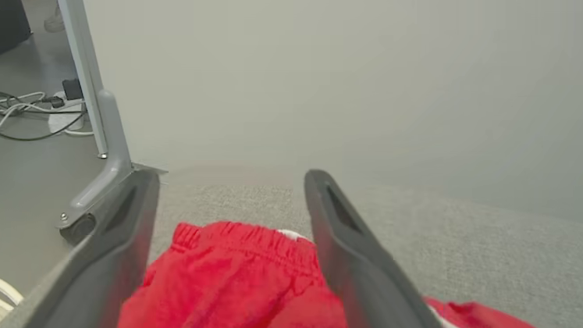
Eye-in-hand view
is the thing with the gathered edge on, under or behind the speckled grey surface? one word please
on

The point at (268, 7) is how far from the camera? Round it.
52 cm

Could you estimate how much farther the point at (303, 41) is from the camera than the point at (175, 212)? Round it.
25 cm

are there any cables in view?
yes, at the left

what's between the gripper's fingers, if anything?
some bunched red fabric

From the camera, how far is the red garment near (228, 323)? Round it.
14 cm

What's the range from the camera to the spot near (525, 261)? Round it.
25 cm

